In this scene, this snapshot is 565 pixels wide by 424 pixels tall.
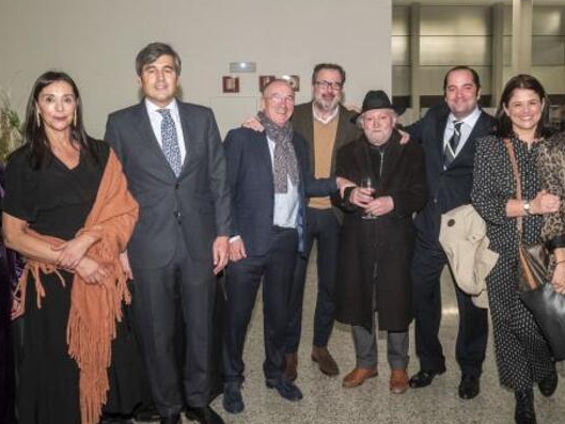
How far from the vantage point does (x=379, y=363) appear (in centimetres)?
348

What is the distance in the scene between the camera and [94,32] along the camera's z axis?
5408 millimetres

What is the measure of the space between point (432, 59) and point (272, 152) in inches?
563

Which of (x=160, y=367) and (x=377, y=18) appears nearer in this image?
(x=160, y=367)

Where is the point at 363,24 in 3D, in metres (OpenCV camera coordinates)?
(0.85, -1.98, 5.35)

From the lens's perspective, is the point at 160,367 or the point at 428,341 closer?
the point at 160,367

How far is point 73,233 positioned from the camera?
2.25 m

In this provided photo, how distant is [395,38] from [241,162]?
46.8 ft

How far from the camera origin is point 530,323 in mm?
2497

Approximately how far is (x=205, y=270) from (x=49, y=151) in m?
0.89

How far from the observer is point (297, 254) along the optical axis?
2981 mm

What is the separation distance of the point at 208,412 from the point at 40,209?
1.30 metres

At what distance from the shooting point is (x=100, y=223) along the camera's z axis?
7.49 ft

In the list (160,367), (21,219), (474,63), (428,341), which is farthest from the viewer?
(474,63)

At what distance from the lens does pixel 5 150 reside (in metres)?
4.63

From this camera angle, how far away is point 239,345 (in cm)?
297

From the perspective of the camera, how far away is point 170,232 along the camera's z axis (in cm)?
250

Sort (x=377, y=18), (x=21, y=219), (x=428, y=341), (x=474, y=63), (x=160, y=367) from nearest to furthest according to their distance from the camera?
(x=21, y=219) < (x=160, y=367) < (x=428, y=341) < (x=377, y=18) < (x=474, y=63)

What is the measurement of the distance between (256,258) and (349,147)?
0.80m

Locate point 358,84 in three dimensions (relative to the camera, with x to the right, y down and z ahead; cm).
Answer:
(81, -137, 550)

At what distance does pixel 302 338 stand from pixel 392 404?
114 cm

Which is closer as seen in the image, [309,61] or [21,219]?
[21,219]

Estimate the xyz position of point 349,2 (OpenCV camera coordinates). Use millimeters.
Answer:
(708, -2200, 5321)
